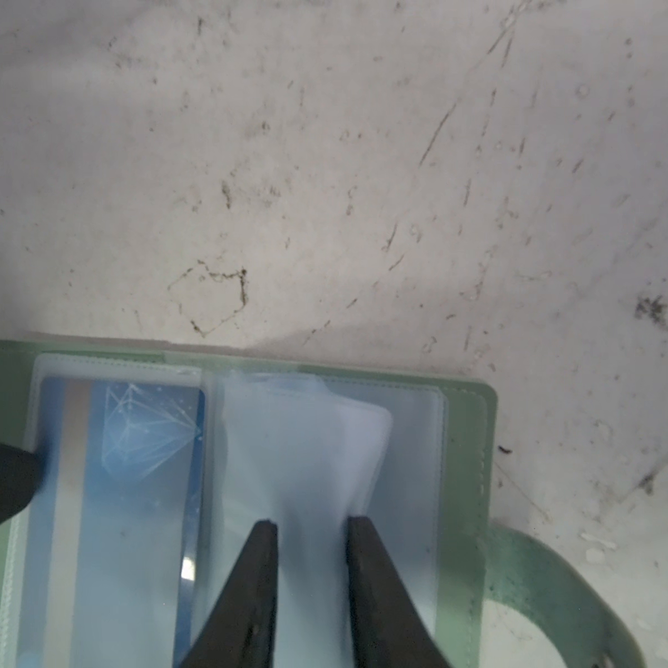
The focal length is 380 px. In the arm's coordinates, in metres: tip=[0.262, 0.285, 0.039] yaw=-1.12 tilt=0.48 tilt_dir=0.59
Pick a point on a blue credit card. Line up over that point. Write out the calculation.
Blue credit card: at (138, 451)
Where the gripper would land: (315, 500)
Error right in the image ≈ -0.057 m
Error up in the image ≈ 0.014 m
Image right, in the arm's axes = (cos(yaw), sin(yaw)) = (cos(-1.12), sin(-1.12)) = (0.436, -0.900)
Image up, in the arm's axes = (-sin(yaw), cos(yaw)) = (0.900, 0.436)
Move = error right * image right + error up * image up = -0.057 * (0.436, -0.900) + 0.014 * (0.900, 0.436) = (-0.012, 0.057) m
Goal = tip + move = (0.262, 0.285) + (-0.012, 0.057) = (0.250, 0.342) m
Length of the move = sqrt((-0.012)^2 + 0.057^2) = 0.058 m
Already lined up (within 0.02 m)? 0.058 >= 0.02, so no
